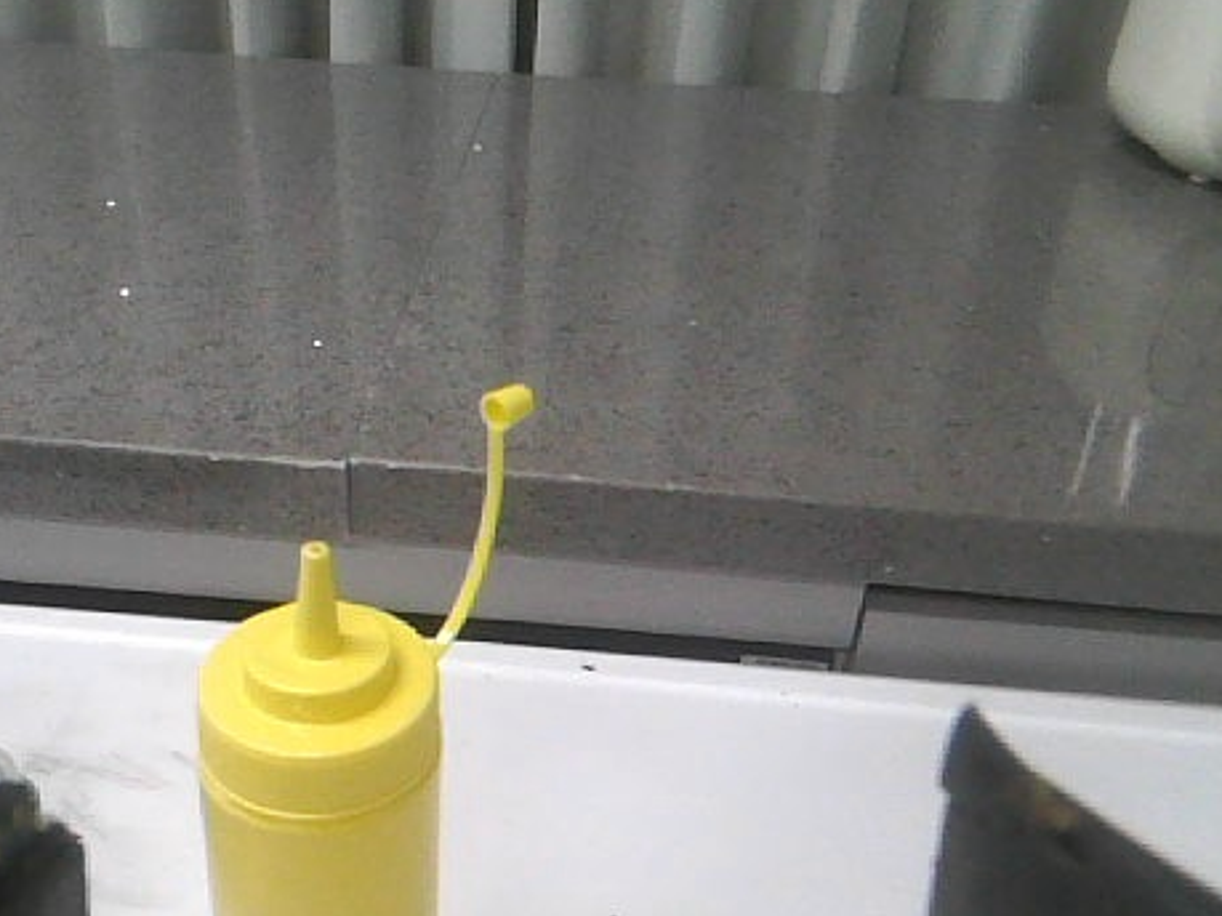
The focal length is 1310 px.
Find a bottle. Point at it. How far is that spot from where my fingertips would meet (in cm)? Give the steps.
Where the fingertips would meet: at (507, 867), depth ≈ 11.7 cm
Bottle: at (318, 690), depth ≈ 31.0 cm
Ahead = object depth − fingertip depth = 31.0 − 11.7 = 19.3 cm
Right of the fingertips ≈ -4.0 cm
Down from the fingertips ≈ 1.1 cm
Total distance = √(ahead² + right² + down²) = √(19.3² + (-4.0)² + 1.1²) = 19.7 cm
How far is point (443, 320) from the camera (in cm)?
67.9
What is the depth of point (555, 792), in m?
0.523
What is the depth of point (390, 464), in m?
0.554
